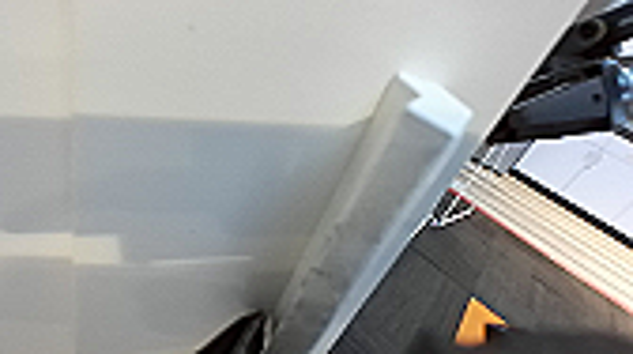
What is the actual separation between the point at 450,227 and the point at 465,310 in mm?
716

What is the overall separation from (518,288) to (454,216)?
2.035ft

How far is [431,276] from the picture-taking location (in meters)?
1.814

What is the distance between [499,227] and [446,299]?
1140 mm

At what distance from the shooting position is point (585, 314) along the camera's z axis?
2.034 meters

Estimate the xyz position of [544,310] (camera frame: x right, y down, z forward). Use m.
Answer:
(1.325, 0.710, 1.913)

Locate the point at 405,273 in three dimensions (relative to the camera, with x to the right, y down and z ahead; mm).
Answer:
(488, 456, 1771)

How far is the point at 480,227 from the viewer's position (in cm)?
245.0

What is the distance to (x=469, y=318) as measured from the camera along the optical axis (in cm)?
164.5

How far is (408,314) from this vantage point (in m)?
1.549

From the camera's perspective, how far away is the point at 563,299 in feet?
6.809

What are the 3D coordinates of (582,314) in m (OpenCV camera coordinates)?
(1.629, 0.774, 2.021)

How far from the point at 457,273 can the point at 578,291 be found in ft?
3.248

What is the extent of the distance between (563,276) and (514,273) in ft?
1.570

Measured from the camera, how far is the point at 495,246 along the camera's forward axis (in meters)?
2.310

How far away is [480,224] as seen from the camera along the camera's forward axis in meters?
2.501

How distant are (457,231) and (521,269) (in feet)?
1.487

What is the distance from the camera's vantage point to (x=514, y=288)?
1.990m
